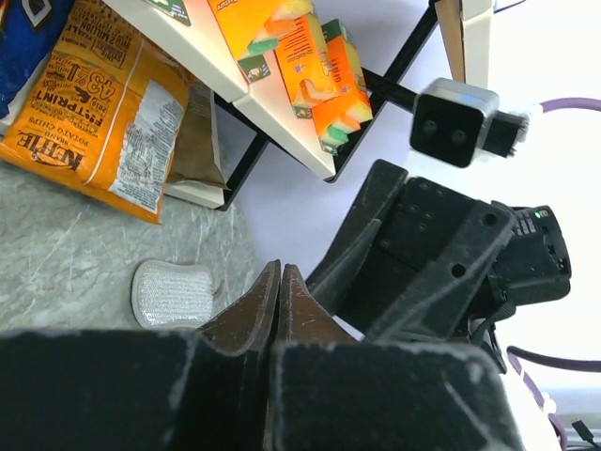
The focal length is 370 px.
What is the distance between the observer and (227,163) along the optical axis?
665mm

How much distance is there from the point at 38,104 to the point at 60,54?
6.4cm

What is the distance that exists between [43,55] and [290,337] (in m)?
0.426

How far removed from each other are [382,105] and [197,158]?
282 mm

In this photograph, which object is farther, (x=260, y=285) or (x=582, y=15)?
(x=582, y=15)

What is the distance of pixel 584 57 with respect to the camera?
1.779ft

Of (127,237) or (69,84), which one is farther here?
(127,237)

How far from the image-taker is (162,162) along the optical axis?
451mm

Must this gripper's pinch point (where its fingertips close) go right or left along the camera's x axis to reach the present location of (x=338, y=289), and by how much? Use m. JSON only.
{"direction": "right", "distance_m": 0.027}

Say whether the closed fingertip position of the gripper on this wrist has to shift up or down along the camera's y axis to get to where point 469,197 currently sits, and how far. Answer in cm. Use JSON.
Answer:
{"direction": "up", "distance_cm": 3.5}

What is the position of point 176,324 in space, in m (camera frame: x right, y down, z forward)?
(-0.165, 0.129, 0.489)

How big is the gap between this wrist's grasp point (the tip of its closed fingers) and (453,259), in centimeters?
9.0

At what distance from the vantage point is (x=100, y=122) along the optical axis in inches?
14.87

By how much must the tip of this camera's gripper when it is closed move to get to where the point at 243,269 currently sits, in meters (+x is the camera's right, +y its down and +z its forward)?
(-0.099, 0.060, 0.547)

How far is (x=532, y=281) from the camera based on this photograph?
0.836 feet

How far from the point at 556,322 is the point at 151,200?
715 mm

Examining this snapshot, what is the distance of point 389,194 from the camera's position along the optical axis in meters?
0.211

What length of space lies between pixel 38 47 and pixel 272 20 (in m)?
0.233

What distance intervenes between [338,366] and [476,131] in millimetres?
203

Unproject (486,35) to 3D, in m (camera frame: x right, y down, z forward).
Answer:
(0.147, -0.151, 0.285)

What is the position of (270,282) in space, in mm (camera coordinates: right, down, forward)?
(-9, 17, 118)

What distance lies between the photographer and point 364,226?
0.202m

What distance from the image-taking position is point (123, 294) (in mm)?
441

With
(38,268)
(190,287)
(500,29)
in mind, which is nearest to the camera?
(38,268)

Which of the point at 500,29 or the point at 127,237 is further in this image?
the point at 500,29

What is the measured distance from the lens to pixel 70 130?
1.163 feet

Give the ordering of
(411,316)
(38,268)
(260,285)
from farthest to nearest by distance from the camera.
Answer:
(38,268) → (411,316) → (260,285)
